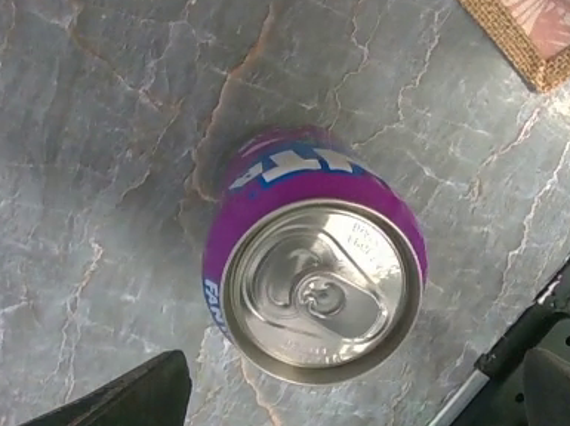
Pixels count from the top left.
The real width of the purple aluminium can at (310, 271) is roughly 6.4 centimetres.
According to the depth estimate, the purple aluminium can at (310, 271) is 14.9 centimetres from the camera.
